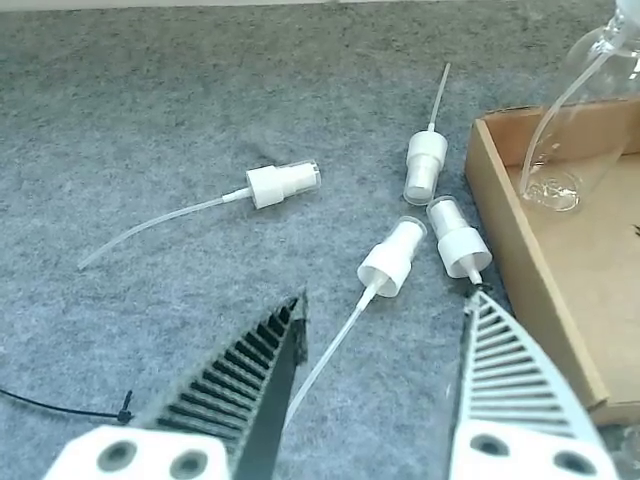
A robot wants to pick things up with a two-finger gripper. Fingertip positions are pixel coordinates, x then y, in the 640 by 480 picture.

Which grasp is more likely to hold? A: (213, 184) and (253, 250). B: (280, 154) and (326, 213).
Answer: B

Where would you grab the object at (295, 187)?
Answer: [[269, 159], [291, 227]]

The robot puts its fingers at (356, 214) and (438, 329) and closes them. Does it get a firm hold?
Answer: Yes

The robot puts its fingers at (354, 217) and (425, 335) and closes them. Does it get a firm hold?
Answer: Yes

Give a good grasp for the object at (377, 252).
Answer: [[356, 217], [448, 307]]

